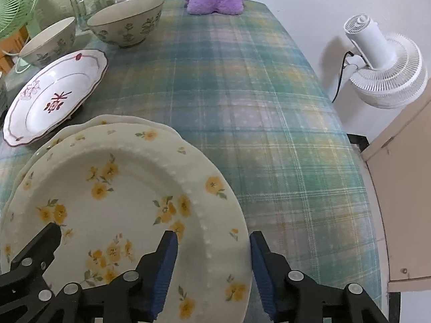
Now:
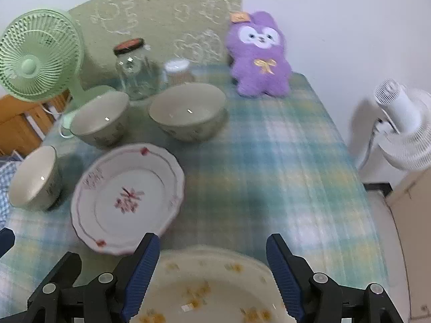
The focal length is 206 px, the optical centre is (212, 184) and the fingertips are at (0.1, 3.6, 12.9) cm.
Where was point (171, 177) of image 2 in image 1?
[96, 69]
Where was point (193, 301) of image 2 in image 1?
[98, 186]
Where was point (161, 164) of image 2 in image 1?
[90, 62]
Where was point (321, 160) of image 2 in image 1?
[269, 58]
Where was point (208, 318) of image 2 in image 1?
[113, 212]
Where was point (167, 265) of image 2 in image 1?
[73, 137]
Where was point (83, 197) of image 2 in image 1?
[18, 107]
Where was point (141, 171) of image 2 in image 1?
[73, 75]
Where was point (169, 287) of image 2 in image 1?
[71, 164]
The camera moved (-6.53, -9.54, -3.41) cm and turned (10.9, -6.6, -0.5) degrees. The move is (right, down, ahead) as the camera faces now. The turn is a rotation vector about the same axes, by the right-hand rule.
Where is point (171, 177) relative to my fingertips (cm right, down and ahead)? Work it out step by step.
In image 1: (96, 69)
Lens distortion: too large to triangulate
Depth ≈ 27.6 cm
Right of the camera = (x − centre x) × depth / focal length = (171 − 212) × 27.6 / 206 = -5.5 cm
Down from the camera = (y − centre y) × depth / focal length = (177 − 184) × 27.6 / 206 = -0.9 cm
From the fingertips = (right, down, depth) − fingertips = (-5.5, -0.9, 27.6) − (0.1, 3.6, 12.9) = (-5.6, -4.5, 14.7) cm
If I closed now, would that point be between the fingertips? no
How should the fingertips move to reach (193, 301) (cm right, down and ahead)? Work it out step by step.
In image 1: (98, 186)
Lens distortion: too large to triangulate
Depth ≈ 19.0 cm
Right of the camera ≈ -2.0 cm
Down from the camera ≈ 12.1 cm
From the fingertips = (right, down, depth) − fingertips = (-2.0, 12.1, 19.0) − (0.1, 3.6, 12.9) = (-2.1, 8.5, 6.1) cm
If I closed now, would that point be between the fingertips? no
